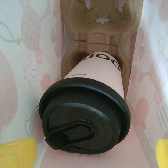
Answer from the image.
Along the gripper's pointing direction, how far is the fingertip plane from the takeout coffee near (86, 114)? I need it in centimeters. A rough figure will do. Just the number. 3
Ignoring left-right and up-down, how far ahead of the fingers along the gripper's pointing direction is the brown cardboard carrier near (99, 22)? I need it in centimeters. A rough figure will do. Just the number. 19
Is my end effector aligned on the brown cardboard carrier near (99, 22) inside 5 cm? no
